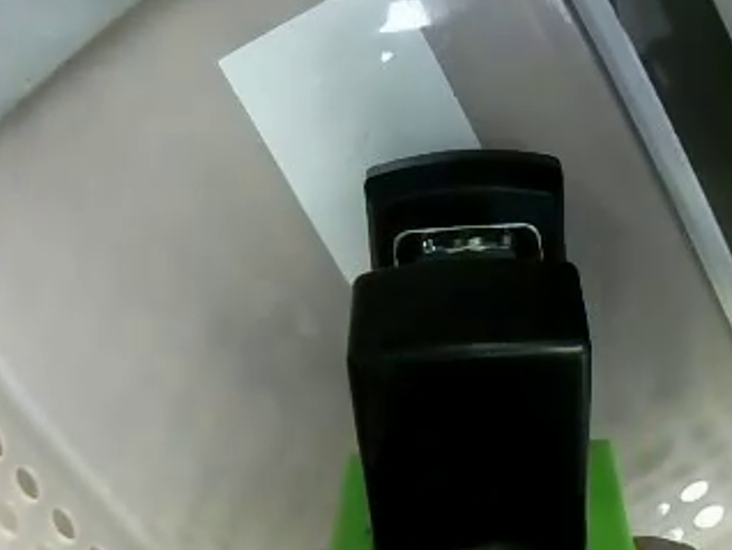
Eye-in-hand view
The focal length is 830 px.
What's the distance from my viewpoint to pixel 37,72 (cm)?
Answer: Roughly 12.6 cm from the viewpoint.
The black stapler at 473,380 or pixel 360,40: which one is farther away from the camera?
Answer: I'd go with pixel 360,40.
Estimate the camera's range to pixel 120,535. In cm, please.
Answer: Roughly 18.2 cm.
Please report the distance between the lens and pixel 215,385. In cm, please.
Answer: Pixel 215,385 sits about 17.4 cm away.
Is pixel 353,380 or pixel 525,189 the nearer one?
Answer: It looks like pixel 353,380 is nearer.
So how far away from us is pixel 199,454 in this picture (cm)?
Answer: Around 17.9 cm.
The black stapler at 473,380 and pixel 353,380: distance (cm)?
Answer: They're about 1.4 cm apart.
